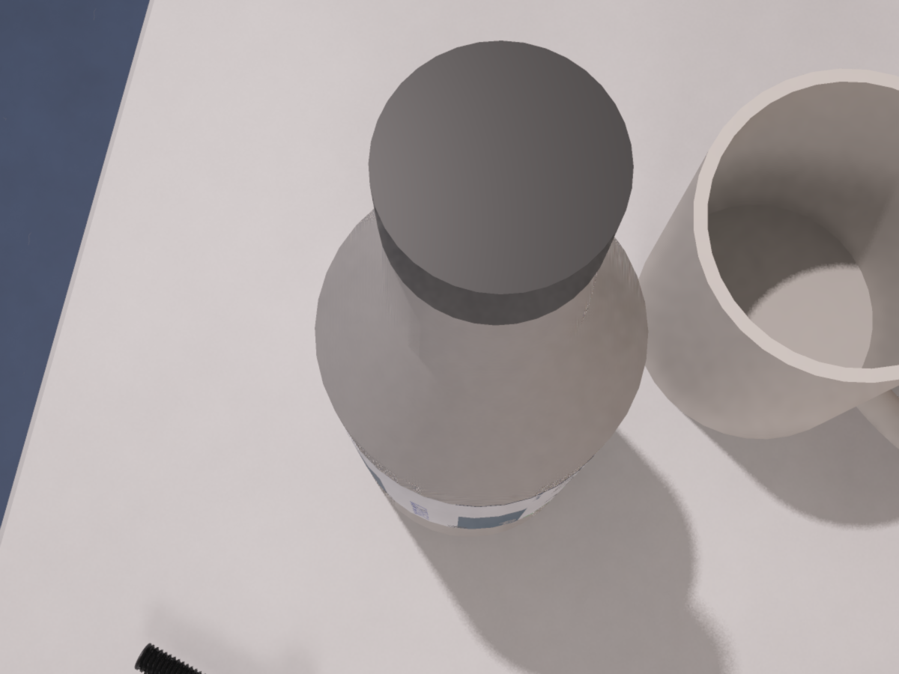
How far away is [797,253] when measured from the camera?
1.268ft

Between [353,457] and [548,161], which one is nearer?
[548,161]

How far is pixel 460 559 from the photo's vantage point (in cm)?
37.4

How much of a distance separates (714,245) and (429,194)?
246 mm

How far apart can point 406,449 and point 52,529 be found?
7.08 inches

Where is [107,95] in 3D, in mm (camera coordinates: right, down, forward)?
(-276, -195, 1099)

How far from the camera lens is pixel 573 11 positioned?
0.405 m

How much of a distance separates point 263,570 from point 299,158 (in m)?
0.118

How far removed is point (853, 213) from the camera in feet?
1.203

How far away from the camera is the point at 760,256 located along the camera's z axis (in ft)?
1.267

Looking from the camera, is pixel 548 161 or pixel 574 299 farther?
pixel 574 299

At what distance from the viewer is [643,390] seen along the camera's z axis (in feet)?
1.256

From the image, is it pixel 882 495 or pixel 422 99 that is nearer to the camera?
pixel 422 99

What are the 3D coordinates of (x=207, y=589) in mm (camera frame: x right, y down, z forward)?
(-66, 69, 372)

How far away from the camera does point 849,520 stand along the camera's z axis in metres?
0.376

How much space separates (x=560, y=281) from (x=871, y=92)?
0.582ft

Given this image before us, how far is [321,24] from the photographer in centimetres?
40.4
